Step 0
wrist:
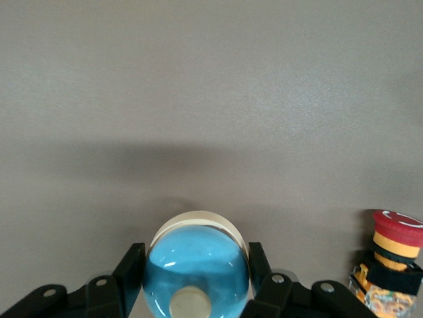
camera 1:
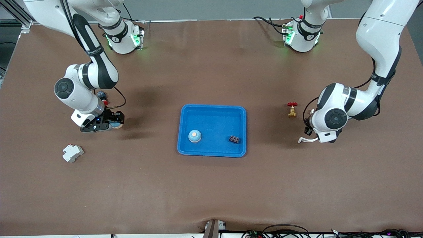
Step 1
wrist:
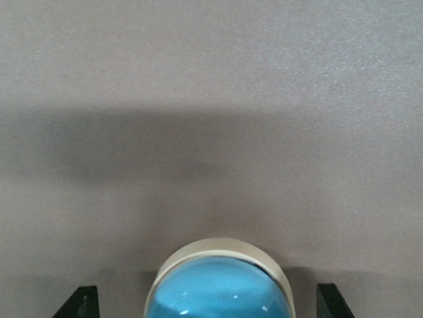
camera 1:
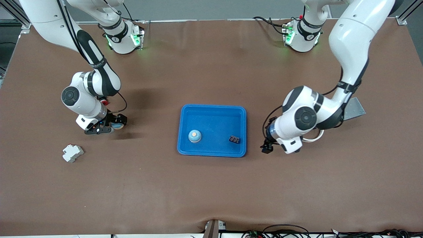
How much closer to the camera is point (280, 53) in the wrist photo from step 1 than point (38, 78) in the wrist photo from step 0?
7 centimeters
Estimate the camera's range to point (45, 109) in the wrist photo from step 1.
Approx. 16 centimeters
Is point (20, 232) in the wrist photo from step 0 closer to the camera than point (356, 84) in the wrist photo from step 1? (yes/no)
No
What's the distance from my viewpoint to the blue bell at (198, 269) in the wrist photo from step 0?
Approx. 12 centimeters
